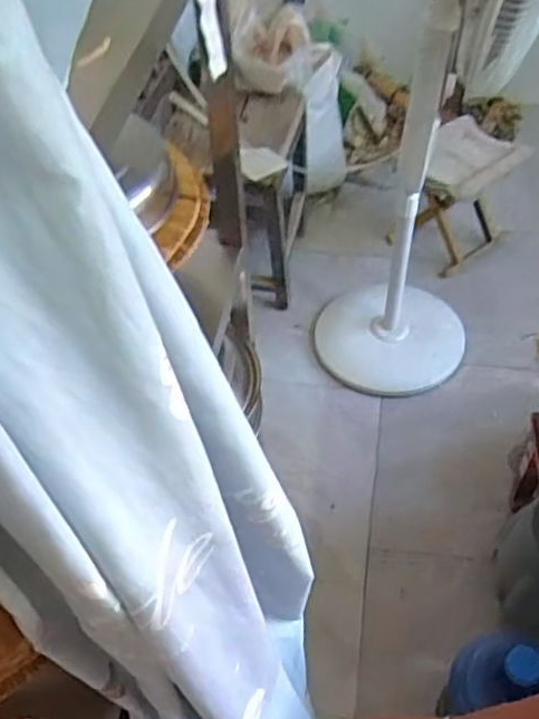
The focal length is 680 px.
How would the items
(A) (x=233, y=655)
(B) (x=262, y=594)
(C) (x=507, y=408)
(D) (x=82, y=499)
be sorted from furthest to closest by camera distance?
(C) (x=507, y=408), (B) (x=262, y=594), (A) (x=233, y=655), (D) (x=82, y=499)

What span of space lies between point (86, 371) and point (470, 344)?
1.651m

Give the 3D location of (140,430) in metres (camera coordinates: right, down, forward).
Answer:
(-0.073, 0.043, 0.394)

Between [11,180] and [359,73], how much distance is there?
2.499 meters

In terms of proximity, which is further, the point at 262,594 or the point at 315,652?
the point at 315,652

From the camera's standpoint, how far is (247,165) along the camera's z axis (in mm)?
1704

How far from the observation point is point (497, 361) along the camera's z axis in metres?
1.834

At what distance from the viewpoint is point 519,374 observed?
1803 mm

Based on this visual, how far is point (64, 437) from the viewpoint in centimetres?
36.1

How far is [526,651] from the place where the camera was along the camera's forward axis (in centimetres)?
95.2

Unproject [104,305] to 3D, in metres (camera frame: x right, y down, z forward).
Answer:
(-0.076, -0.023, 0.332)

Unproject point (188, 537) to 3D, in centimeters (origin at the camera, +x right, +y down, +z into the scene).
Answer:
(-5.7, 12.9, 47.5)

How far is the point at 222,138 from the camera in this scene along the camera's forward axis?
3.620 feet

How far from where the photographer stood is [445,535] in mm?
1488

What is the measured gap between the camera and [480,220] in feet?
6.932

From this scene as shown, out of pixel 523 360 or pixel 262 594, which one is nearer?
pixel 262 594

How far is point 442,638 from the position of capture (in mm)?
1303

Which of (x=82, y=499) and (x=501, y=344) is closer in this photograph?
(x=82, y=499)

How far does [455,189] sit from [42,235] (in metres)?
1.800

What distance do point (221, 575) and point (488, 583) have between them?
99.8cm

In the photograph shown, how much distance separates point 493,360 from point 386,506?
1.818ft

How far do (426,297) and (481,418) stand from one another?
1.369 ft

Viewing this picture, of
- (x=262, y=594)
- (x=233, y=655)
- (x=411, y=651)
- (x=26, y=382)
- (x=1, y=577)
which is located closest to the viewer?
(x=26, y=382)
